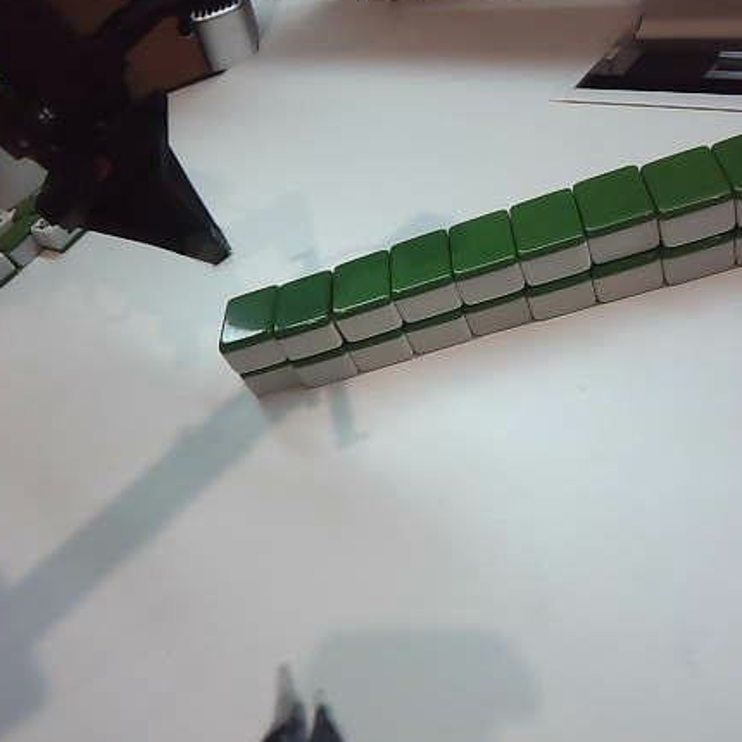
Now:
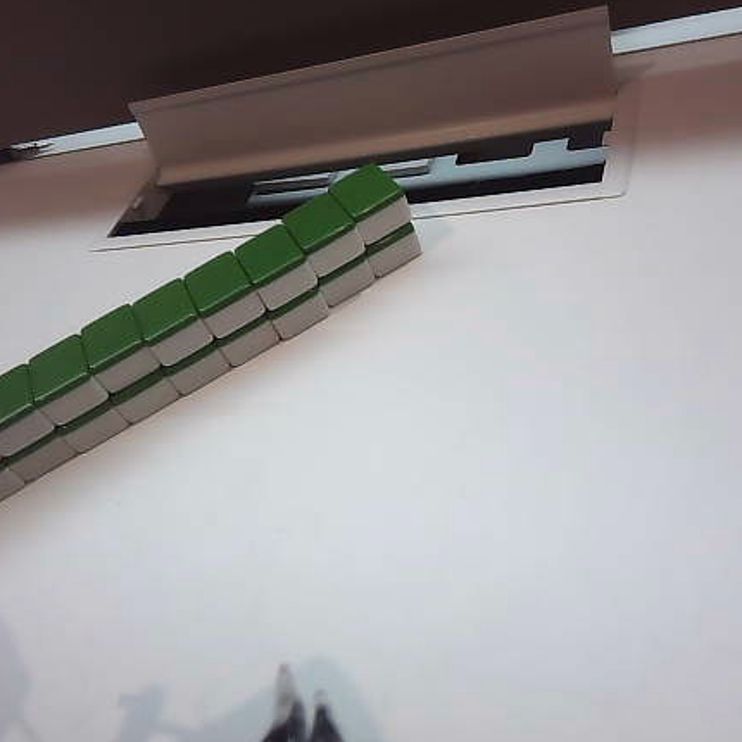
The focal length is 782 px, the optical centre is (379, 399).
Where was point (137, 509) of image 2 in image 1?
[603, 398]
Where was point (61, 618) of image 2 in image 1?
[509, 488]
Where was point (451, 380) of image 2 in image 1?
out of view
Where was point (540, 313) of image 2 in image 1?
out of view
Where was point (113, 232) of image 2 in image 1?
[582, 82]
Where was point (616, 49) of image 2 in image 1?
out of view
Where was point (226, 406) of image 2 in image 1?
[725, 309]
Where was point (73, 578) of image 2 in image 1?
[523, 451]
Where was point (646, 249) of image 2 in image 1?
out of view
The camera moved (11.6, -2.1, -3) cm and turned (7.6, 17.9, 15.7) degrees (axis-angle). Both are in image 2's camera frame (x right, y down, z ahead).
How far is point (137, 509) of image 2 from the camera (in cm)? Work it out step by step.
Match in image 1: (603, 398)
Lens distortion: small
With the camera's turn undone = (603, 398) rotated by (-7.6, -17.9, -15.7) degrees = (362, 474)
Disparity in x = 362 - 137 = 225 px
Pixels from centre = 362 - 379 = -17 px
Depth = (focal length · move right - pixels from centre · move ahead) / disparity = (782 · 11.6 - (-17) · (-3)) / 225 = (9071.2 - 51) / 225 = 9020.2 / 225 = 40.1 cm
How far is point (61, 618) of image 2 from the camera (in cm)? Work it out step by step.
Match in image 1: (509, 488)
Lens distortion: small
With the camera's turn undone = (509, 488) rotated by (-7.6, -17.9, -15.7) degrees = (300, 588)
Disparity in x = 300 - 61 = 239 px
Pixels from centre = 300 - 379 = -79 px
Depth = (focal length · move right - pixels from centre · move ahead) / disparity = (782 · 11.6 - (-79) · (-3)) / 239 = (9071.2 - 237) / 239 = 8834.2 / 239 = 37.0 cm
